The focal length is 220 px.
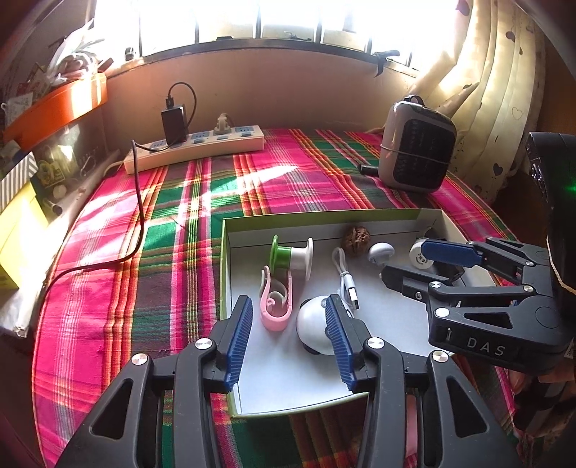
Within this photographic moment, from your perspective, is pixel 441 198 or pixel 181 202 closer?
pixel 181 202

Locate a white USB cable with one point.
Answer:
[346, 277]

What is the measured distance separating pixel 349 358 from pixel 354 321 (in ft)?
0.075

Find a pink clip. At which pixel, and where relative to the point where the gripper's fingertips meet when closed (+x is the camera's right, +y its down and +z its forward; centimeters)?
[275, 302], offset (-0.8, 0.6, 2.1)

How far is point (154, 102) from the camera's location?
36.2cm

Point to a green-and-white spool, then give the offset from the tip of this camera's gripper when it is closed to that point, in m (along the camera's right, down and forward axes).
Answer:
(292, 256), offset (0.003, -0.026, 0.035)

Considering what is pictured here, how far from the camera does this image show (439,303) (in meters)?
0.098

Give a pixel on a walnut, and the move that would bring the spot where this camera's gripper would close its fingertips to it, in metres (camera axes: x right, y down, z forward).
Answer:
(355,240), offset (0.059, -0.038, 0.056)

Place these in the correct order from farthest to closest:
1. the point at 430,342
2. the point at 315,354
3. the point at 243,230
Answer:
the point at 243,230 → the point at 315,354 → the point at 430,342

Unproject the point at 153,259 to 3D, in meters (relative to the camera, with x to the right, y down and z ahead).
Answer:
(-0.130, 0.014, 0.185)

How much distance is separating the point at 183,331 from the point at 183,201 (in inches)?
6.45

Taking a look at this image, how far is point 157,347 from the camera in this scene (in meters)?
0.132

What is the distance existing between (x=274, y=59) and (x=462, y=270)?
0.523 m

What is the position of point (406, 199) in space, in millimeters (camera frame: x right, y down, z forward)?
(172, -66, 286)

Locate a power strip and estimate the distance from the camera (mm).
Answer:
(194, 146), 316 mm

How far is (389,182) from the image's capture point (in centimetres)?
28.9

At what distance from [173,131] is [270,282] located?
31.6 centimetres

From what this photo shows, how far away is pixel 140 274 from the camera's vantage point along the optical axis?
0.567 feet

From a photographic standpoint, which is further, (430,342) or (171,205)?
(171,205)

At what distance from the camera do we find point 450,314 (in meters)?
0.081

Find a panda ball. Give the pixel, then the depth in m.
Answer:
[311,328], 0.133 m

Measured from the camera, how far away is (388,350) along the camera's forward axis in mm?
72

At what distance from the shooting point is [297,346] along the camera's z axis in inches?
5.61
